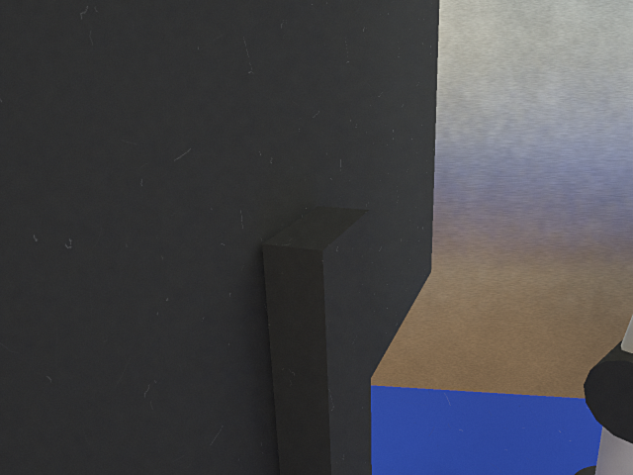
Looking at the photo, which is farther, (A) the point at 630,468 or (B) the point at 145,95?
(A) the point at 630,468

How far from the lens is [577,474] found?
417 millimetres

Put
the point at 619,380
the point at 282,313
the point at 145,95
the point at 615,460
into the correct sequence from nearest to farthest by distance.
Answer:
the point at 145,95
the point at 282,313
the point at 619,380
the point at 615,460

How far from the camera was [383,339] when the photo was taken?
1.295 ft

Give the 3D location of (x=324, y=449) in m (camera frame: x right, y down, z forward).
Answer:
(0.004, 0.089, 0.228)

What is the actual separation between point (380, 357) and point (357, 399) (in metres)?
0.138

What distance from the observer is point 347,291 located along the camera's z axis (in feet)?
0.749

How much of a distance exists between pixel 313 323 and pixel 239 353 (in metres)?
0.030

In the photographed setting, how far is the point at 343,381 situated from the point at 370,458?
0.258ft

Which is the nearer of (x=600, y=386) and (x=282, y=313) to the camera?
(x=282, y=313)

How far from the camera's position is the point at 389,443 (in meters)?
0.507

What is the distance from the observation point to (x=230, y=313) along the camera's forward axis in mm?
194

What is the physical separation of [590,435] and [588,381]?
18.9cm

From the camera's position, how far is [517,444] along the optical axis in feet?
1.635

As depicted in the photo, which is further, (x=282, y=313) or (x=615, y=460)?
(x=615, y=460)

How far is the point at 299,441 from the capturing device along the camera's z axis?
232 mm

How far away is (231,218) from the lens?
7.42 inches

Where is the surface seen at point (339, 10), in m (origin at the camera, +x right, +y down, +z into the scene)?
(0.011, -0.109, 0.261)

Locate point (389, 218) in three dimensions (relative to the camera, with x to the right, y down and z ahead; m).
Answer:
(0.051, -0.013, 0.379)

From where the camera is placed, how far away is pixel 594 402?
35.9cm

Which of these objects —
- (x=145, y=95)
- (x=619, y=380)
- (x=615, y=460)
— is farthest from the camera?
(x=615, y=460)

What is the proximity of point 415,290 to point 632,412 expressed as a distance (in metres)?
0.191

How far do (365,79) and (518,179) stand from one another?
0.606 metres
